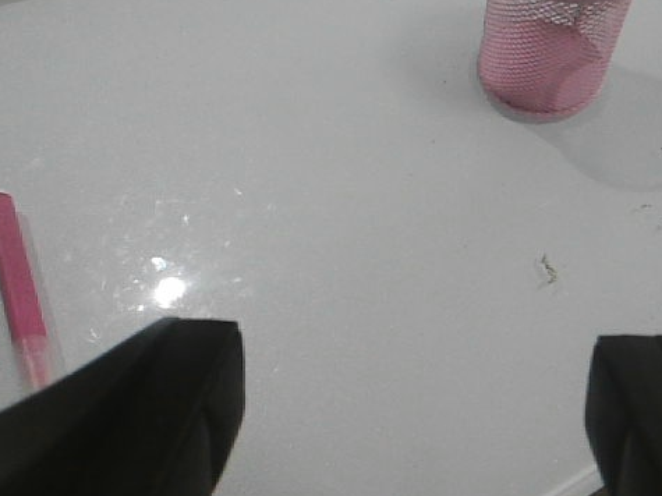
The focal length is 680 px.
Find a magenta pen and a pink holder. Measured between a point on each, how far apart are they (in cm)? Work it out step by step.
Magenta pen: pixel (14, 286), depth: about 34.6 cm
Pink holder: pixel (565, 11), depth: about 34.6 cm
Gap in the image plane: about 30.9 cm
Depth gap = 34.6 - 34.6 = 0.0 cm
Straight-line distance = sqrt(gap in the image plane^2 + depth gap^2) = sqrt(30.9^2 + 0.0^2) = 30.9 cm
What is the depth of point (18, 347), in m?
0.34
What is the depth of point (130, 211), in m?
0.38
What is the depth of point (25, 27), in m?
0.46
